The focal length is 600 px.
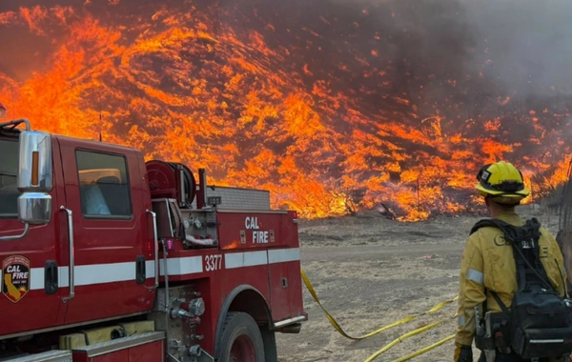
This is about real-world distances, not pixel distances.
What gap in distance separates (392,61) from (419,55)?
1992mm

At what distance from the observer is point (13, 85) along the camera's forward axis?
1144 inches

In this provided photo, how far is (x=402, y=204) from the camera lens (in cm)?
3456

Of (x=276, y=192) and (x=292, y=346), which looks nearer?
(x=292, y=346)

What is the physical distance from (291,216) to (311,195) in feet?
88.2

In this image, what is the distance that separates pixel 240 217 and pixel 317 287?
9.76 metres

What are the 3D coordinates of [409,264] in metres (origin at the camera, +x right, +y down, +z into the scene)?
(3.78, 2.56, 18.42)

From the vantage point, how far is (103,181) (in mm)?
4605

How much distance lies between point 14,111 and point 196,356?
86.0ft

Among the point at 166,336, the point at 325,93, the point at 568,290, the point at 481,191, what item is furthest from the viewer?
the point at 325,93

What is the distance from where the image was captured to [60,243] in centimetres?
396

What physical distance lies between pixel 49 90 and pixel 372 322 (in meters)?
24.0

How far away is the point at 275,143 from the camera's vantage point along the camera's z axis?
34.3 m

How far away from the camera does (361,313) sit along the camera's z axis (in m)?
11.3

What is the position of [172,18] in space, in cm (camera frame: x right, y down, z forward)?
(-653, -932, 3447)

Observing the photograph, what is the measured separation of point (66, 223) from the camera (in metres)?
4.04

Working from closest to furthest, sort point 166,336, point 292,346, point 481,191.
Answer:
1. point 481,191
2. point 166,336
3. point 292,346

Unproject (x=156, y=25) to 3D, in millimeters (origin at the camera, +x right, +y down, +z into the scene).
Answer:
(-7313, -8824, 34031)

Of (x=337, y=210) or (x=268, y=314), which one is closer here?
(x=268, y=314)

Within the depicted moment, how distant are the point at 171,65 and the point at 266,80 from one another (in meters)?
5.55

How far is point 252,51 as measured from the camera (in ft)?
119

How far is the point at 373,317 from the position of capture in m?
10.8
